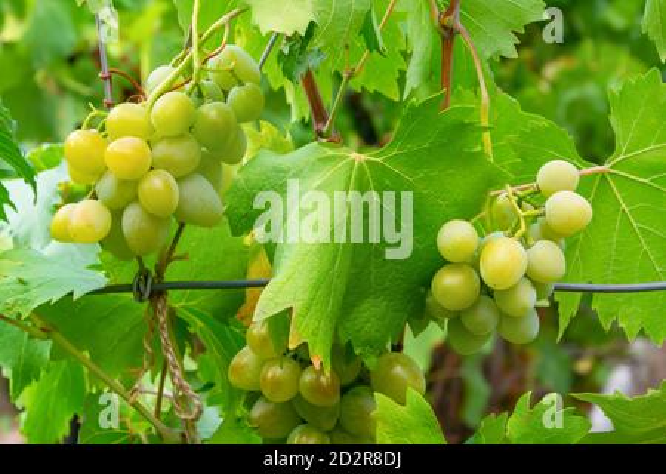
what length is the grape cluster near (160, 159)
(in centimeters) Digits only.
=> 11.1
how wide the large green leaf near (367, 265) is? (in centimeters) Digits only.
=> 12.2
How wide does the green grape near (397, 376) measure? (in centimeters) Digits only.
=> 2.0
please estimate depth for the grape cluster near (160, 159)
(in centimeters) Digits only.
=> 72.0
